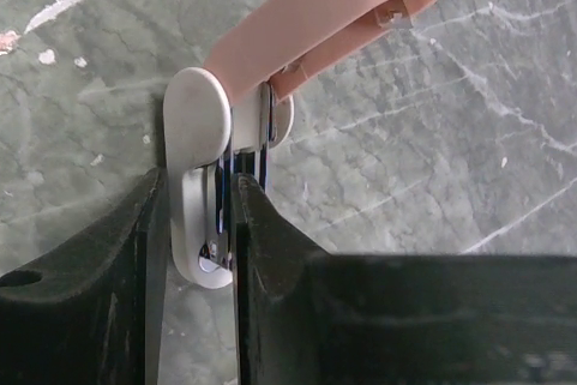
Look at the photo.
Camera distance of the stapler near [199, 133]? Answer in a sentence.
The stapler near [199, 133] sits about 13.9 cm away.
